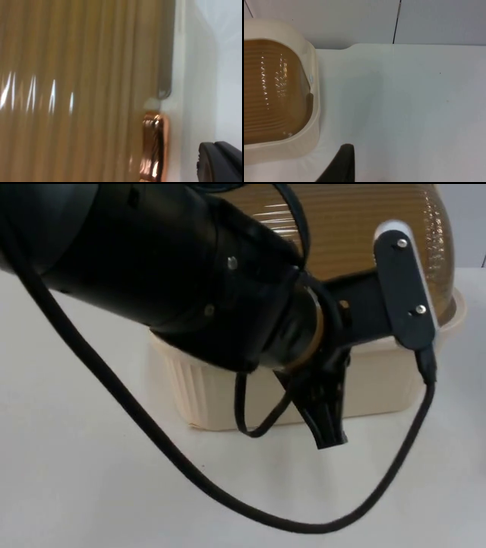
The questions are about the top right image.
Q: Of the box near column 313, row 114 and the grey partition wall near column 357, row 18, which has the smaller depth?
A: The box
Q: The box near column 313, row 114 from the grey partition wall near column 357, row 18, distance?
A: Around 13.2 inches
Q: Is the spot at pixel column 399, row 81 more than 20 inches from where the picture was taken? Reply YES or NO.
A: YES
